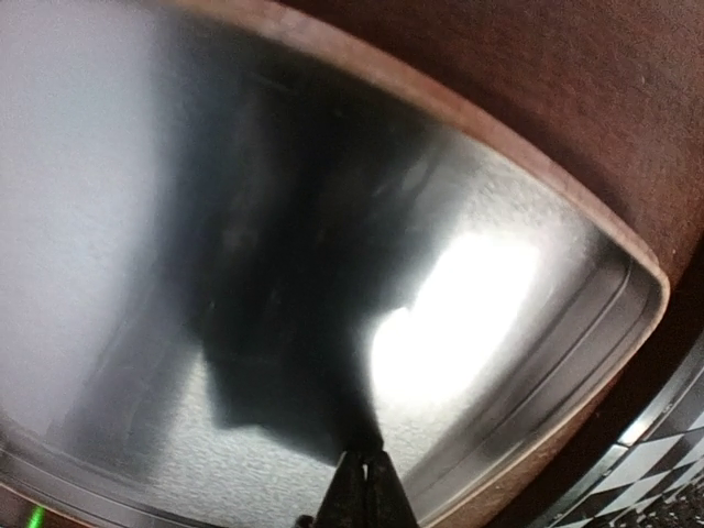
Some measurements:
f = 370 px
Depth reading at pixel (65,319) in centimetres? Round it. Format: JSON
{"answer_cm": 6}
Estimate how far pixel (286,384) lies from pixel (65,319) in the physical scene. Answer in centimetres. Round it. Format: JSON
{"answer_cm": 5}
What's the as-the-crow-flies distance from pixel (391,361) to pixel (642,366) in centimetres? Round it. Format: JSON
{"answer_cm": 8}
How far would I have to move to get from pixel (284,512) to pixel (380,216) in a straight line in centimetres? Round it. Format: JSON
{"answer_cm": 11}
